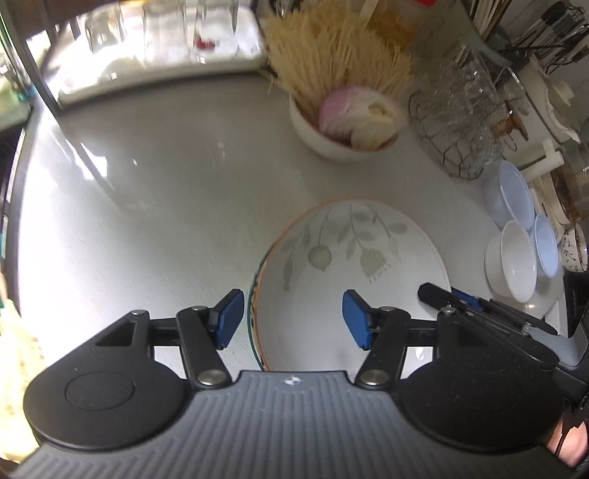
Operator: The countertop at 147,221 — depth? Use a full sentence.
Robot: In this image, the depth of the countertop at 147,221 is roughly 228 mm.
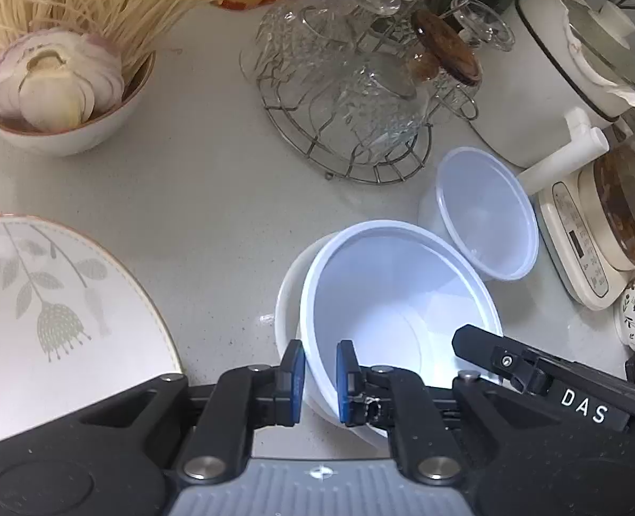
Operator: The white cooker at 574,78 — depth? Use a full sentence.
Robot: In this image, the depth of the white cooker at 574,78 is roughly 287 mm.
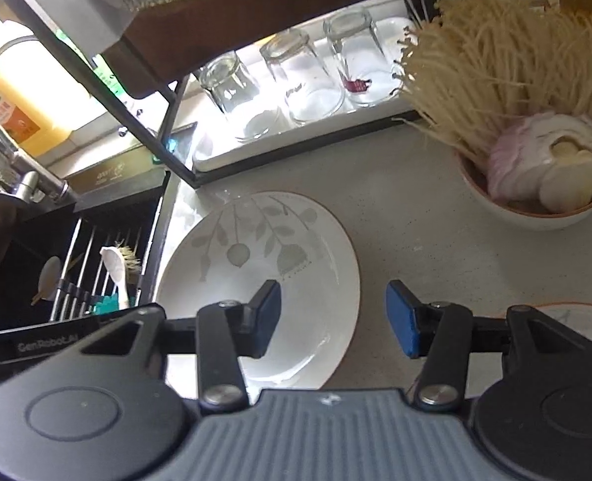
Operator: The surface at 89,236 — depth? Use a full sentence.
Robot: In this image, the depth of the surface at 89,236 is roughly 560 mm.
